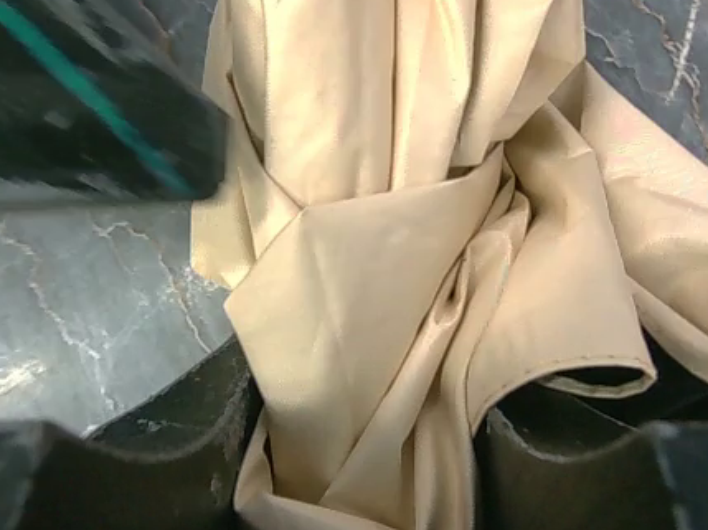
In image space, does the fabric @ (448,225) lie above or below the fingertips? above
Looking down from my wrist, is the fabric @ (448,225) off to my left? no
